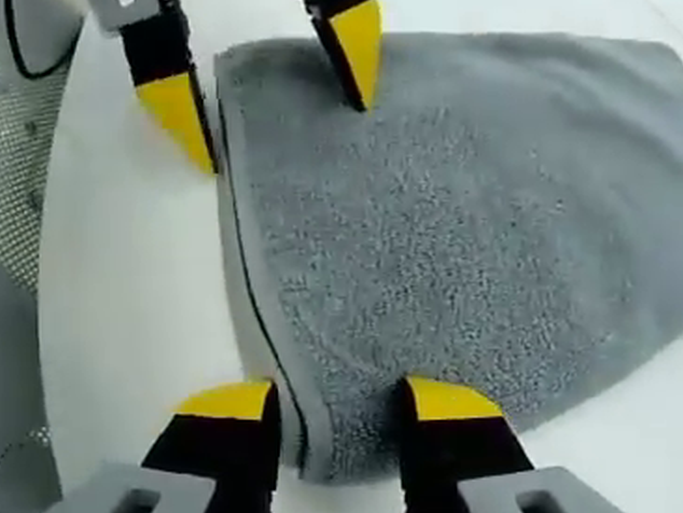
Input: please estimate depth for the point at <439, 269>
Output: About 5.6 in.
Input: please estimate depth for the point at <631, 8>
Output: About 10.3 in.
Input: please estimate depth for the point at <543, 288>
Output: About 5.6 in.
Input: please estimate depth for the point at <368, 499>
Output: About 4.7 in.
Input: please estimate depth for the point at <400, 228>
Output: About 5.8 in.
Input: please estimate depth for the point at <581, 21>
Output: About 9.1 in.
